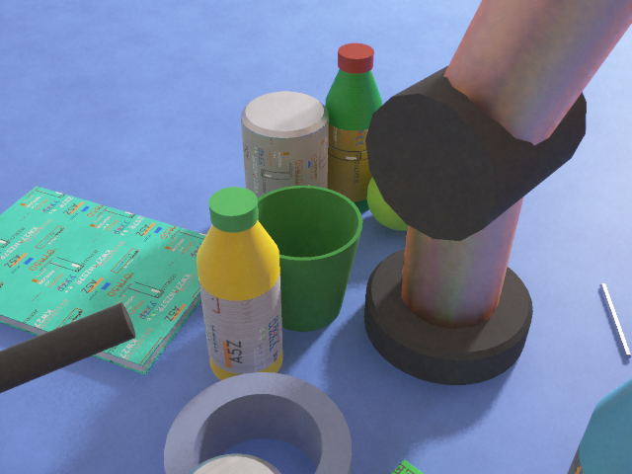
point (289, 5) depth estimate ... 1053 millimeters
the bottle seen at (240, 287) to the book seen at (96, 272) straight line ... 194 millimeters
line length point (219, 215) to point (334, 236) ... 154 millimeters
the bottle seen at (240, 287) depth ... 454 millimeters
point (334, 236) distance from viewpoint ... 570 millimeters
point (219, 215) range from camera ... 434 millimeters
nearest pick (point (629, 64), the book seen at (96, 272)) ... the book seen at (96, 272)
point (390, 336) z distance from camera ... 514 millimeters
